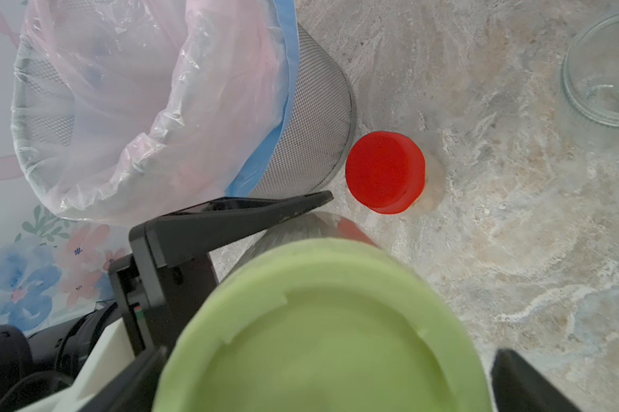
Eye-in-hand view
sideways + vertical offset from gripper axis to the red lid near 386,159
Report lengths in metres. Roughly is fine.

right: 0.04m and down: 0.05m

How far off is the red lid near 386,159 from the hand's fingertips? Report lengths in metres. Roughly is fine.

roughly 0.23m

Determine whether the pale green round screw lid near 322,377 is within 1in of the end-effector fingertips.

yep

